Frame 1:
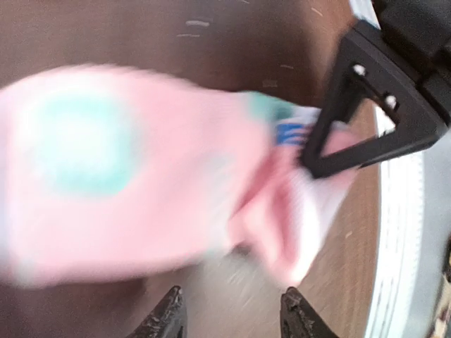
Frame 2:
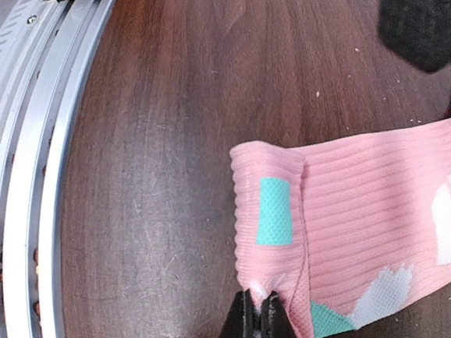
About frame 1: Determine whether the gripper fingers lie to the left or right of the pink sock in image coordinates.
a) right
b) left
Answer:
a) right
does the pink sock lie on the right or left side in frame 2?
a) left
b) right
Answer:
b) right
